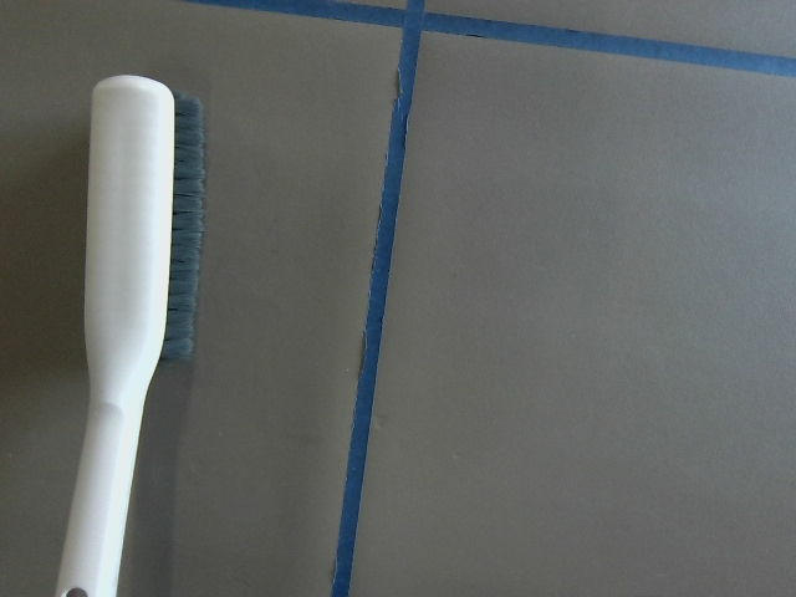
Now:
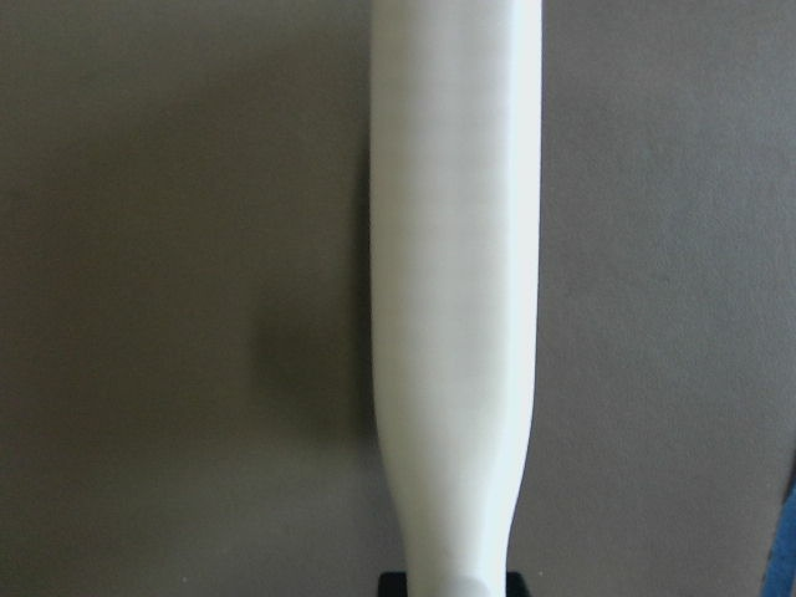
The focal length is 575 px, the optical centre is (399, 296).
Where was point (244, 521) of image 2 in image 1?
[41, 412]
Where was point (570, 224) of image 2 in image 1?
[216, 223]
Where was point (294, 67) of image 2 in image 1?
[48, 142]
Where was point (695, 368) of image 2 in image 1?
[297, 303]
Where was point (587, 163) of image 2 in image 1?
[223, 187]
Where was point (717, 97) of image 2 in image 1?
[294, 144]
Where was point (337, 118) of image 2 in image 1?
[76, 170]
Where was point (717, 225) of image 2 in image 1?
[301, 218]
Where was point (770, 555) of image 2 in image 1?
[352, 411]
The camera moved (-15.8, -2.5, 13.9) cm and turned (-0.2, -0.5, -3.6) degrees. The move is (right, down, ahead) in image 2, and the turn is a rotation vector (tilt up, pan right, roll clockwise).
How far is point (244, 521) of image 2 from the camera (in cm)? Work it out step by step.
Match in image 1: (41, 412)
Lens distortion: small
Without the rotation = (41, 412) rotated by (0.2, 0.5, 3.6) degrees = (42, 387)
Parallax in x = 42 − 244 = -202 px
Pixels from centre = 42 − 399 = -357 px
Depth = (focal length × move right − pixels from centre × move ahead) ÷ parallax = (575 × (-15.8) − (-357) × 13.9) ÷ (-202) = (-9085 − (-4962.3)) ÷ (-202) = -4122.7 ÷ (-202) = 20.4 cm
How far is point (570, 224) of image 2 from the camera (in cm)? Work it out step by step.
Match in image 1: (216, 223)
Lens distortion: small
Without the rotation = (216, 223) rotated by (0.2, 0.5, 3.6) degrees = (226, 210)
Parallax in x = 226 − 570 = -344 px
Pixels from centre = 226 − 399 = -173 px
Depth = (focal length × move right − pixels from centre × move ahead) ÷ parallax = (575 × (-15.8) − (-173) × 13.9) ÷ (-344) = (-9085 − (-2404.7)) ÷ (-344) = -6680.3 ÷ (-344) = 19.4 cm
